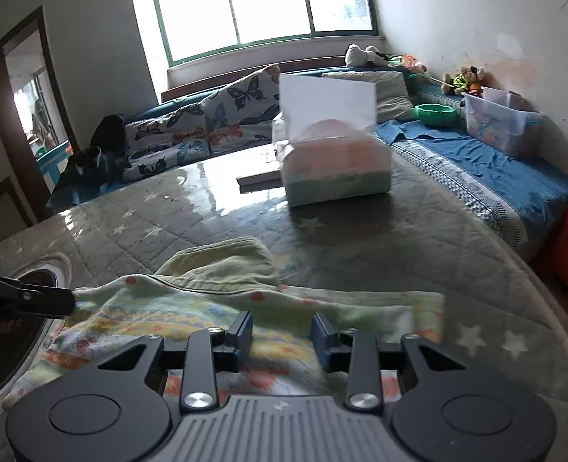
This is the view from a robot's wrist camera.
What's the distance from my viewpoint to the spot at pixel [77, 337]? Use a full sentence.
Seen from the camera, the spot at pixel [77, 337] lies at a depth of 0.166 m.

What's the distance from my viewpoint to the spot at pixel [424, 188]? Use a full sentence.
Seen from the camera, the spot at pixel [424, 188] lies at a depth of 0.303 m.

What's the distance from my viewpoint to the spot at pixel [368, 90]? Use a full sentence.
Seen from the camera, the spot at pixel [368, 90] lies at a depth of 0.295 m.

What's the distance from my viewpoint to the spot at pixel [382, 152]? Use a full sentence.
Seen from the camera, the spot at pixel [382, 152] lies at a depth of 0.275 m.

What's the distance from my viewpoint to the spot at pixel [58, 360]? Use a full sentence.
Seen from the camera, the spot at pixel [58, 360] lies at a depth of 0.153 m.

